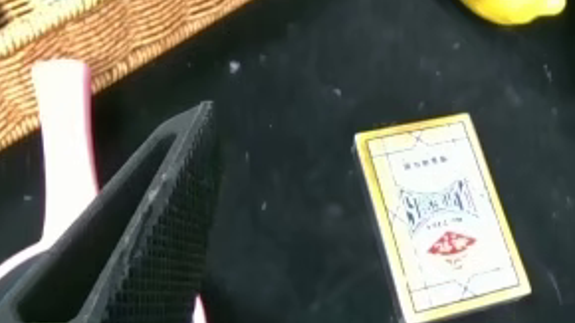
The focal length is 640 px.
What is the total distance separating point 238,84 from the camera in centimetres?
35.3

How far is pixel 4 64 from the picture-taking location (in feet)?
0.97

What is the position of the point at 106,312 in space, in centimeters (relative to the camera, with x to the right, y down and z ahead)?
(-2.0, 1.7, 8.0)

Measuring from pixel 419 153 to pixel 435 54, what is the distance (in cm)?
7.6

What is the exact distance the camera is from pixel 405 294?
28.7 cm

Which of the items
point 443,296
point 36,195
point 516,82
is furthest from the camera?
point 516,82

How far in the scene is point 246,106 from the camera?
347mm

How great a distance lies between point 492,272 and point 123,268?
237 mm

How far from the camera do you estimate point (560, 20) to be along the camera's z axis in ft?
1.21

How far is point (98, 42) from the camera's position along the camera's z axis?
0.32 meters

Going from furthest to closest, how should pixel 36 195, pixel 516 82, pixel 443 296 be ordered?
pixel 516 82 → pixel 36 195 → pixel 443 296

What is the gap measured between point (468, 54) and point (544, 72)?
46 mm

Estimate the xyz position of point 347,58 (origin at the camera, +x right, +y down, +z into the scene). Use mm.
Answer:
(35, -58, 360)

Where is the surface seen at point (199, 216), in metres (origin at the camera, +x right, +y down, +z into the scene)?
(-0.014, 0.009, 0.111)

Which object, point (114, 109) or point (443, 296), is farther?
point (114, 109)

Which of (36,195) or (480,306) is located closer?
(480,306)

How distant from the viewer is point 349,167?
33.2 cm

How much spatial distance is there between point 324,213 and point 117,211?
0.23 m

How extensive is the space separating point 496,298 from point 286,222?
10.7 centimetres

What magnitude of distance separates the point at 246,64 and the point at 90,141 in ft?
0.36

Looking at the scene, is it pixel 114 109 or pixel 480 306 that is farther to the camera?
pixel 114 109

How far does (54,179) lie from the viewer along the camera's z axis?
0.27 m

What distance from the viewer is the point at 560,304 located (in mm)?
297
